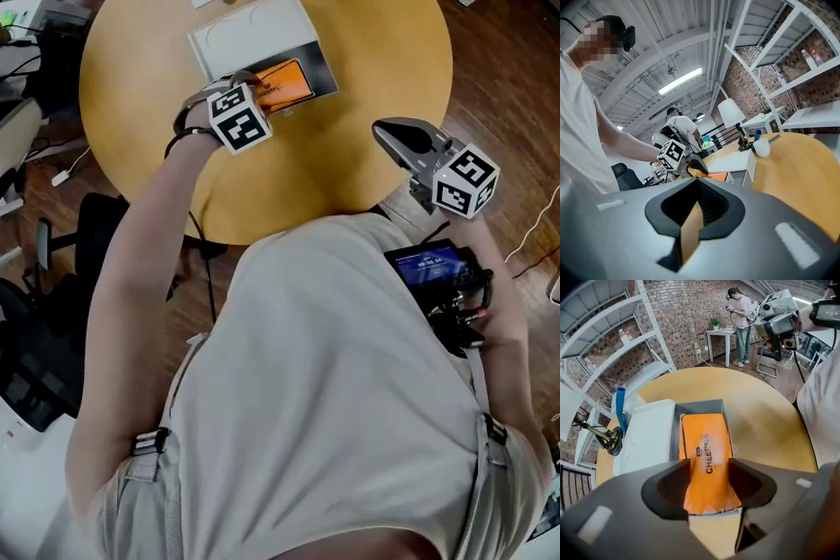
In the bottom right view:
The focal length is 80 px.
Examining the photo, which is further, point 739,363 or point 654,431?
point 739,363

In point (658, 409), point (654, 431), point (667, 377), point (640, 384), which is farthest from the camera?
point (640, 384)

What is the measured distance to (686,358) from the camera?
4.796 ft

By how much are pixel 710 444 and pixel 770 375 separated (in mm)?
2000

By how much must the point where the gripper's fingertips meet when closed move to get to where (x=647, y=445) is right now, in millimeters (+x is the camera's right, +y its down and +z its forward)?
(-130, 2, 49)

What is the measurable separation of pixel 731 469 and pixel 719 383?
0.306 m

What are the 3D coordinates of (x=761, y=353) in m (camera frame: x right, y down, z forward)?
(1.053, -1.180, 0.953)

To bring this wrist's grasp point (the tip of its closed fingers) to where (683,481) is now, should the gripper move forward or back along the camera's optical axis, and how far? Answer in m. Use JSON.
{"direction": "back", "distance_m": 0.036}

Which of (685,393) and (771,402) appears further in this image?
(685,393)

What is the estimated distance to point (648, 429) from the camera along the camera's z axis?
0.581 ft

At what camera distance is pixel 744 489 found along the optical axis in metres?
0.054

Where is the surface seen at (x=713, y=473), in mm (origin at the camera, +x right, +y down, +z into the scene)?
(15, 63, 86)

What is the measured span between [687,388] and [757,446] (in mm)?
321

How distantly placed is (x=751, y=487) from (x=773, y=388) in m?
0.366

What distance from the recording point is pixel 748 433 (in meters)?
0.198

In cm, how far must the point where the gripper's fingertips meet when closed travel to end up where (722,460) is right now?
1.9

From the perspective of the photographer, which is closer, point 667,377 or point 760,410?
point 760,410

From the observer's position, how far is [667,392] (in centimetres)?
35.4

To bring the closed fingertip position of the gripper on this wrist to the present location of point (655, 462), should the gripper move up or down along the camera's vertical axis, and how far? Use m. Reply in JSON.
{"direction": "down", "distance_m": 0.028}

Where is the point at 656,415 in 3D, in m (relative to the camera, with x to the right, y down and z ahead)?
(-0.106, -0.010, 0.190)

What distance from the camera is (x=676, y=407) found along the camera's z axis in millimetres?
211

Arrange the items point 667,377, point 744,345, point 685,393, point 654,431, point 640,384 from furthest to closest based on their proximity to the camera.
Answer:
point 744,345 > point 640,384 > point 667,377 > point 685,393 > point 654,431

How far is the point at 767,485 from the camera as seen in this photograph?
3.3 centimetres

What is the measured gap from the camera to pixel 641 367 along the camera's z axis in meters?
1.082

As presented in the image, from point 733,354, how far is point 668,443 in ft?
8.953

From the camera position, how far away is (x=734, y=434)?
20.5cm

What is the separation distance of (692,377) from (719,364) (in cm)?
175.7
